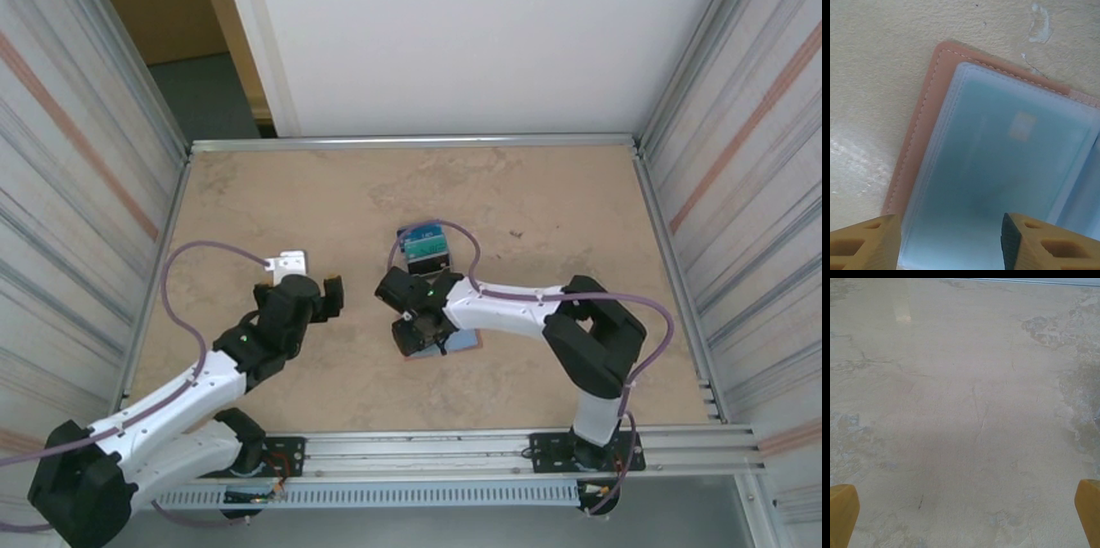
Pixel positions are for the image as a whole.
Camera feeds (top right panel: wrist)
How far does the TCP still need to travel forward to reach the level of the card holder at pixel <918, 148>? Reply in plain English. Something like 2.4 centimeters.
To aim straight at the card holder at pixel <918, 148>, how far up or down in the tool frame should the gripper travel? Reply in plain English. Around 2.2 centimeters up, I think.
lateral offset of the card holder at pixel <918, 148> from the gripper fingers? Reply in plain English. Something like 1.6 centimeters left.
